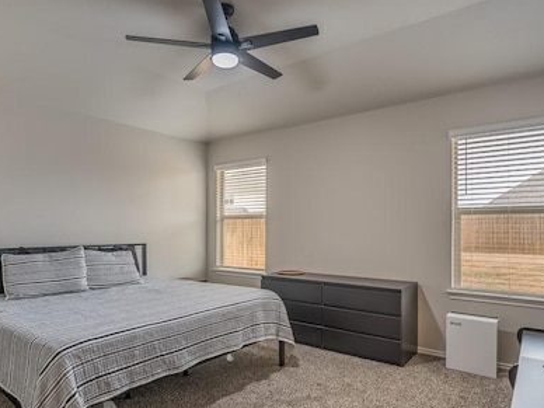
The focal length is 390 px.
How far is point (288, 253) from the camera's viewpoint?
16.7 feet

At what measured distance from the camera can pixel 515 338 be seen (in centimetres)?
349

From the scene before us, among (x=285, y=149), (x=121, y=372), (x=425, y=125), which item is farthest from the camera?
(x=285, y=149)

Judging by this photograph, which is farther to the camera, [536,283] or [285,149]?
[285,149]

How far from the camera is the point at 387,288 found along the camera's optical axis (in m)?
3.77

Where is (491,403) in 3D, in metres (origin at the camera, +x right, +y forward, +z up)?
(1.61, 2.83, -1.47)

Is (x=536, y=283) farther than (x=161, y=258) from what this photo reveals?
No

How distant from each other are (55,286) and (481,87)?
435cm

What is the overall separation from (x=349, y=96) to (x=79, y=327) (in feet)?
11.0

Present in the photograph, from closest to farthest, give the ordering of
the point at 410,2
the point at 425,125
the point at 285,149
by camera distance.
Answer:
the point at 410,2 → the point at 425,125 → the point at 285,149

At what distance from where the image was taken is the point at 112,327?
234cm

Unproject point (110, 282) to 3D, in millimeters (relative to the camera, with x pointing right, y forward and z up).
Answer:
(-1669, 3933, -815)

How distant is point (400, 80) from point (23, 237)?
4052 millimetres

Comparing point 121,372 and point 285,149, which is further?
point 285,149

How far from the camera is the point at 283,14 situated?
3.07 metres

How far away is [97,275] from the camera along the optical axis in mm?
3894

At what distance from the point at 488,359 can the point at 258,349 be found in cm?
214

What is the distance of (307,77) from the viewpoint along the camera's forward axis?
13.4 ft

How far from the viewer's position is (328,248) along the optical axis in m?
4.73

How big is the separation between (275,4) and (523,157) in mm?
2529

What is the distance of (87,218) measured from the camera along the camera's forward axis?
447cm

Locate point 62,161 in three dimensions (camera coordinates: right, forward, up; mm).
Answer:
(-2309, 4277, 451)

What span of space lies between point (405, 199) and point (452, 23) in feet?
5.59
